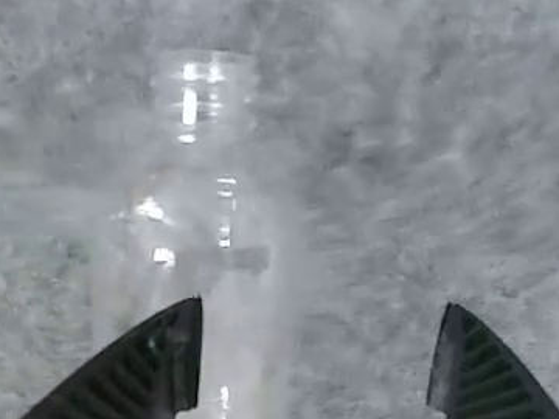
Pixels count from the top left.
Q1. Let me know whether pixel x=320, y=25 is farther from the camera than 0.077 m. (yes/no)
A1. yes

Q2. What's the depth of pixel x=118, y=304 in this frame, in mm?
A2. 170 mm from the camera.

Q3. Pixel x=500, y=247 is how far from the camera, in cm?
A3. I'd estimate 16.9 cm.

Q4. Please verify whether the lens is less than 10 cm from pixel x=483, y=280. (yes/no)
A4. no

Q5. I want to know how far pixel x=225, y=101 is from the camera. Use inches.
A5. I'd say 6.1 in.

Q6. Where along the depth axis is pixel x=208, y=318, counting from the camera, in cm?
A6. The depth is 17.2 cm.

